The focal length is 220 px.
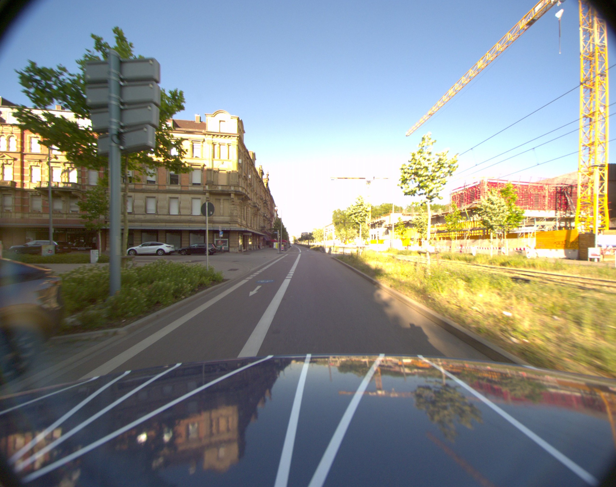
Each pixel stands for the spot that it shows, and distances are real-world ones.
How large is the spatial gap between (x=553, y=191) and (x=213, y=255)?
2271 inches

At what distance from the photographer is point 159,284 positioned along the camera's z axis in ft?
20.6

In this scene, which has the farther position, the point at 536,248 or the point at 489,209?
the point at 536,248

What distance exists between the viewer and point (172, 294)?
5.50 meters

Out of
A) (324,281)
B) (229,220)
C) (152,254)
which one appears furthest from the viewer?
(229,220)

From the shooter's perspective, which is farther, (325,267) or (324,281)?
(325,267)

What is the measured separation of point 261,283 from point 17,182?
38594 millimetres

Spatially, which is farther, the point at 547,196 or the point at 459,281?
the point at 547,196

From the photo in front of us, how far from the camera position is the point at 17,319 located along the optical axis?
8.30 ft

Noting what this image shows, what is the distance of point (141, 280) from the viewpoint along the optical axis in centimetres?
682

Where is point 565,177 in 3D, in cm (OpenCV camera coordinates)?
(5132, -1361, 4329)

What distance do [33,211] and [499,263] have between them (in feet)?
161

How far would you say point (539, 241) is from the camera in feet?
81.7

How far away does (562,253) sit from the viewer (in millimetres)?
22711

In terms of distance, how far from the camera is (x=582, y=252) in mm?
20947

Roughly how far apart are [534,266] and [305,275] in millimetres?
13405

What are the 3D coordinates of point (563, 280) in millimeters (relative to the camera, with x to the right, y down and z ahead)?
(11433, 1563, 9733)

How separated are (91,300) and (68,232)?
110 feet

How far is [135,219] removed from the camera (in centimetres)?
2829

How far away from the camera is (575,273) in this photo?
1085cm

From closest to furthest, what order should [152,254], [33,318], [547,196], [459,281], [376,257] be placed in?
[33,318] → [459,281] → [376,257] → [152,254] → [547,196]

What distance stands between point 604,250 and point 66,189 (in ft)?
184

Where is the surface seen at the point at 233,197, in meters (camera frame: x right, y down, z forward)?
(-10.20, -6.46, 28.93)
